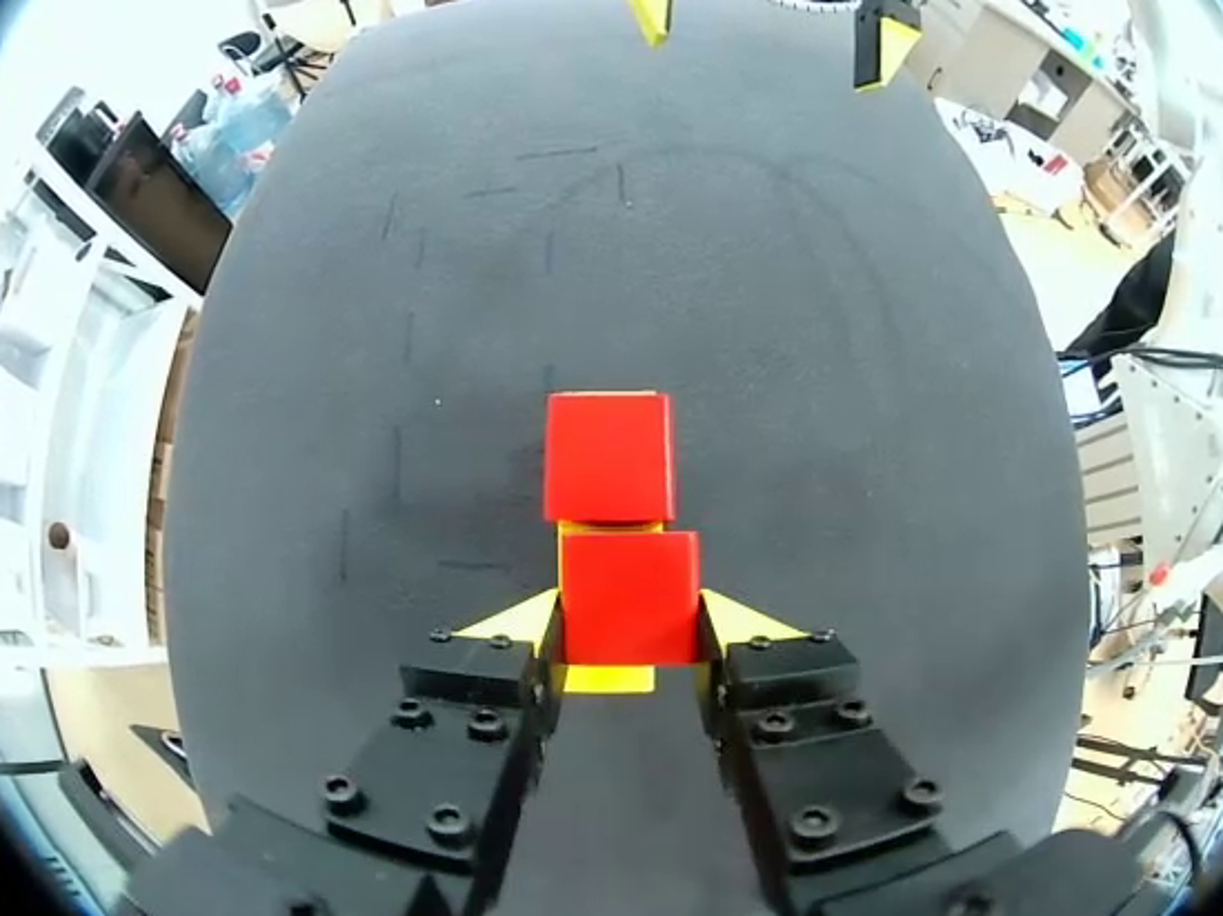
<question>Estimate the red cube at (610, 474)'s real width, not how big it looks in the image.</question>
<answer>2.9 cm</answer>
